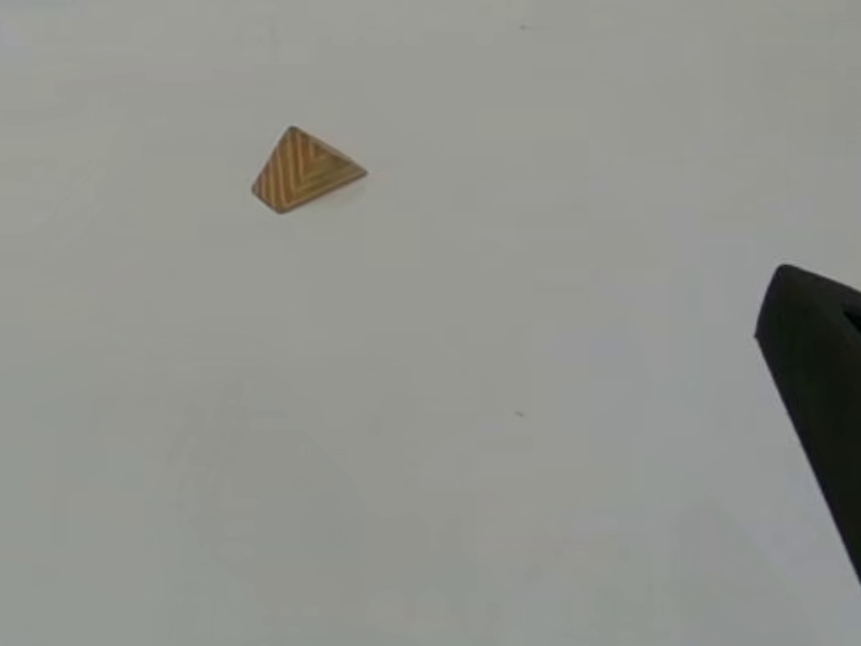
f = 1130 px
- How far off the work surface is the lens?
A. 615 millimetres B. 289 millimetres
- B. 289 millimetres
